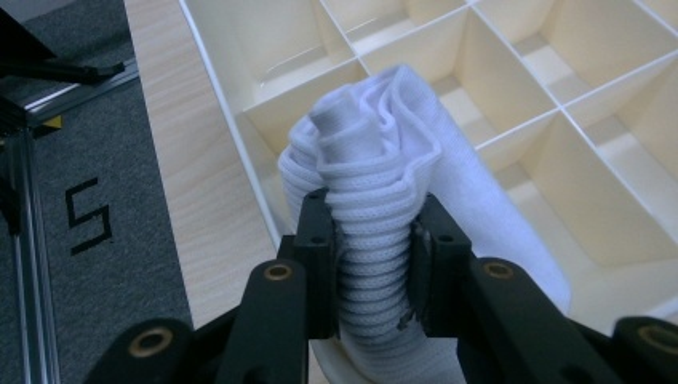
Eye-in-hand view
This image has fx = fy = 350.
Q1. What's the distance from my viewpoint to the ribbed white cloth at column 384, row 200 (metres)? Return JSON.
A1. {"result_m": 0.085}

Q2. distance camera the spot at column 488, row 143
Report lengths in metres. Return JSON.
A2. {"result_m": 0.137}

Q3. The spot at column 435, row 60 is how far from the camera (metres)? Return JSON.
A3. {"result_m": 0.182}

